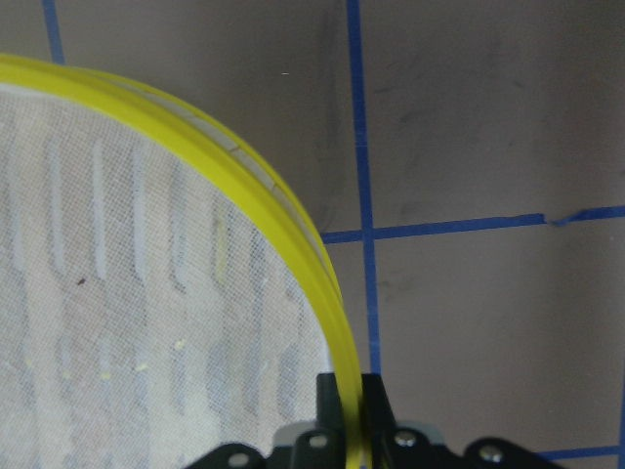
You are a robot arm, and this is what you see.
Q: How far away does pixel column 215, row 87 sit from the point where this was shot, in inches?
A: 14.6 inches.
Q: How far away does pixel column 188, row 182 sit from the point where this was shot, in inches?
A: 5.7 inches.
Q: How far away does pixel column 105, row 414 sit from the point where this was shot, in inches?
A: 6.7 inches.
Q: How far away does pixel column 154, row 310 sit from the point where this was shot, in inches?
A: 6.4 inches.
